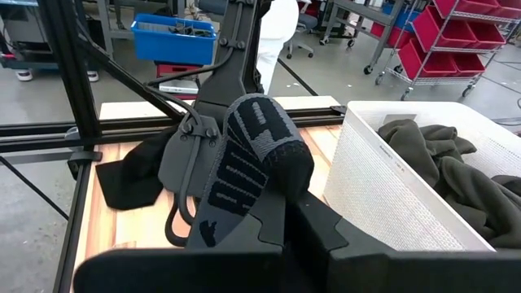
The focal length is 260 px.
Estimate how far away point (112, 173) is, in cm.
52.6
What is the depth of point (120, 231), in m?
0.44
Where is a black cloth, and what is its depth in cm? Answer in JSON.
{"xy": [131, 184], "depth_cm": 50.5}
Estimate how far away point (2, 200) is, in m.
1.27
